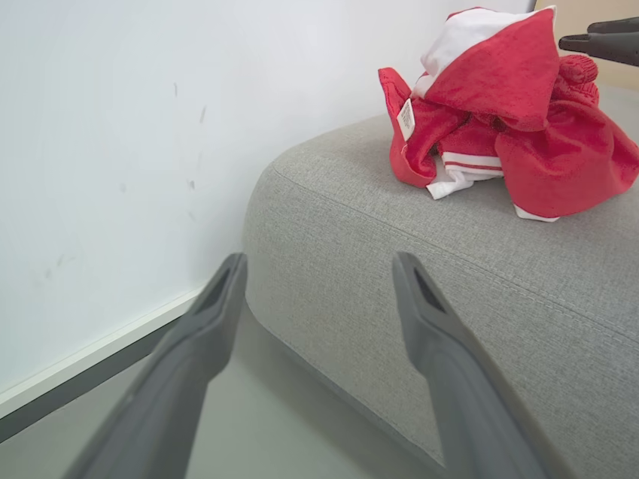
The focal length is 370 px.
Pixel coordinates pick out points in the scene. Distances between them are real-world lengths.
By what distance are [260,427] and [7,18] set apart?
0.515m

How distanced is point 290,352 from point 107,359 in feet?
0.846

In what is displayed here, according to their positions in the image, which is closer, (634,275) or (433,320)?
(433,320)

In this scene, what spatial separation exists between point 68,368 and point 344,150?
444mm

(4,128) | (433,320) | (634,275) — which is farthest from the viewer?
(4,128)

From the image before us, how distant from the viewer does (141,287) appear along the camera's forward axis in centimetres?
50.6

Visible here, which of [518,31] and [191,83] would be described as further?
[191,83]

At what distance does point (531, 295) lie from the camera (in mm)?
275

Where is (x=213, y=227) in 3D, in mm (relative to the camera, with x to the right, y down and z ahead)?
(-164, -19, 567)

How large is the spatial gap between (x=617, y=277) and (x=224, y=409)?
1.551ft

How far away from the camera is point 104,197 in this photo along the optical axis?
424 millimetres

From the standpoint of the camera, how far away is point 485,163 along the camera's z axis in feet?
1.098

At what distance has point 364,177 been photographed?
0.377 metres

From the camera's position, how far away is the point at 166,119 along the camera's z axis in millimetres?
446

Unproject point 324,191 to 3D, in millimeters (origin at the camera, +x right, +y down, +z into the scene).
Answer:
(6, -50, 379)

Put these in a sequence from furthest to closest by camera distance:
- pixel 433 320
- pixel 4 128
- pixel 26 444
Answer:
pixel 26 444 → pixel 4 128 → pixel 433 320

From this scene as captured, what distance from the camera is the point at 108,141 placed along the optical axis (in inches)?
15.93

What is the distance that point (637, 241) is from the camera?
11.43 inches

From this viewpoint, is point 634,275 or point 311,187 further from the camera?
point 311,187

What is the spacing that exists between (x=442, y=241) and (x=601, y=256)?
121 mm

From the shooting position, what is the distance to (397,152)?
35.3cm

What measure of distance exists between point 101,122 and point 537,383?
1.579 ft

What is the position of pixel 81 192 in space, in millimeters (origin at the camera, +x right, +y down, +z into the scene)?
(-265, -52, 402)
